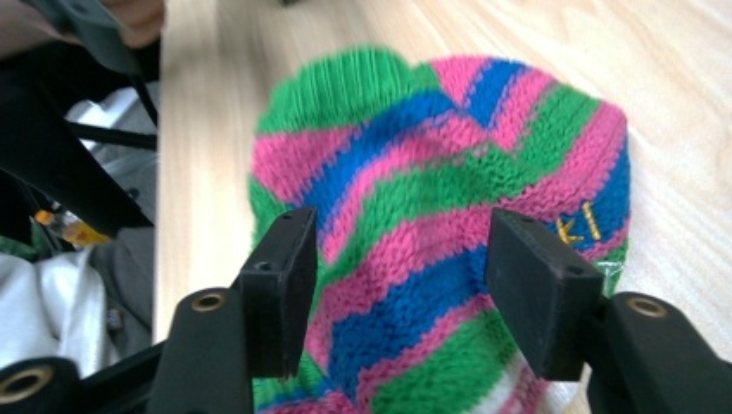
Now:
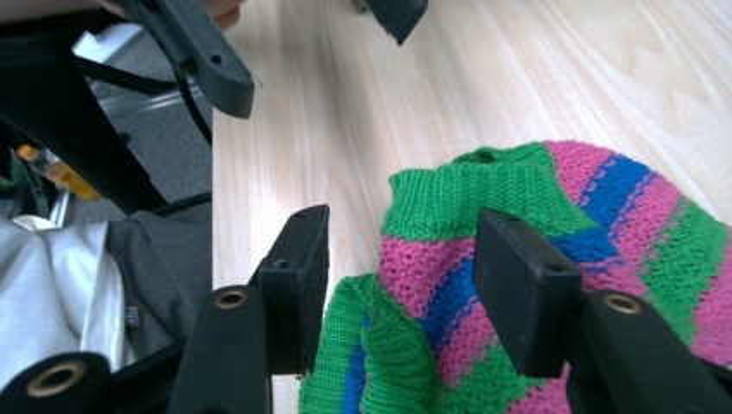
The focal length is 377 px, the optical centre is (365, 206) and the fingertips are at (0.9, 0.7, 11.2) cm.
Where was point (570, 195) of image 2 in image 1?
[455, 100]
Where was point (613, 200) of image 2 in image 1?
[491, 95]
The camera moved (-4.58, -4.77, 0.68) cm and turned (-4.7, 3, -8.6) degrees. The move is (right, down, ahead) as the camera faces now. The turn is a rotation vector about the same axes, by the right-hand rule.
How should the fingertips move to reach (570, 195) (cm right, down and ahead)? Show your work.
In image 1: (455, 100)
Lens distortion: small
Corrected for the turn = (455, 100) rotated by (4.7, -3, 8.6) degrees = (454, 81)
Parallax in x = 454 − 570 = -116 px
Pixels from centre = 454 − 365 = 89 px
Depth = (focal length × move right − pixels from centre × move ahead) ÷ parallax = (377 × (-4.58) − 89 × 0.68) ÷ (-116) = (-1726.66 − 60.52) ÷ (-116) = -1787.18 ÷ (-116) = 15.4 cm
Right of the camera = (x − centre x) × depth ÷ focal length = (570 − 365) × 15.4 ÷ 377 = 8.4 cm
Down from the camera = (y − centre y) × depth ÷ focal length = (195 − 206) × 15.4 ÷ 377 = -0.4 cm
From the fingertips = (right, down, depth) − fingertips = (8.4, -0.4, 15.4) − (0.9, 0.7, 11.2) = (7.5, -1.1, 4.2) cm
Would the fingertips close on that exact spot? no
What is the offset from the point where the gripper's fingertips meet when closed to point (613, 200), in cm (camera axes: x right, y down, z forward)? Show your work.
In image 1: (491, 95)
Lens distortion: small
Corrected for the turn = (491, 95) rotated by (4.7, -3, 8.6) degrees = (490, 82)
Parallax in x = 490 − 613 = -123 px
Pixels from centre = 490 − 365 = 125 px
Depth = (focal length × move right − pixels from centre × move ahead) ÷ parallax = (377 × (-4.58) − 125 × 0.68) ÷ (-123) = (-1726.66 − 85) ÷ (-123) = -1811.66 ÷ (-123) = 14.7 cm
Right of the camera ≈ 9.8 cm
Down from the camera ≈ -0.2 cm
From the fingertips = (right, down, depth) − fingertips = (9.8, -0.2, 14.7) − (0.9, 0.7, 11.2) = (8.9, -0.9, 3.5) cm
Would the fingertips close on that exact spot? no
